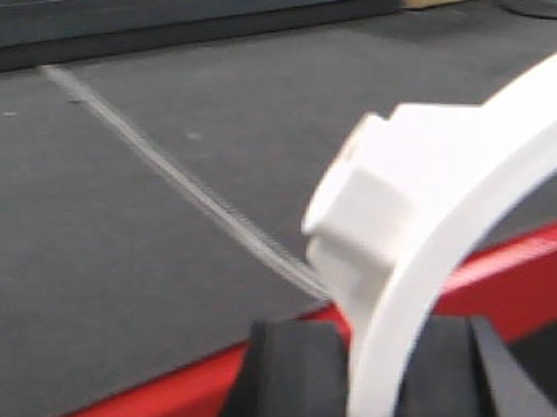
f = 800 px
Can you tell how much farther the camera is from the point at (284, 70) than from the point at (2, 284)?
=> 21.6 inches.
Now find how far the point at (528, 126) is from the point at (504, 119).
=> 0.2 inches.
Next: the point at (504, 119) or the point at (267, 276), which is closer to the camera?
=> The point at (504, 119).
Distance of the point at (528, 126) from the lens?
=> 3.7 inches.
Report the depth value at the point at (254, 93).
=> 47.2 inches.
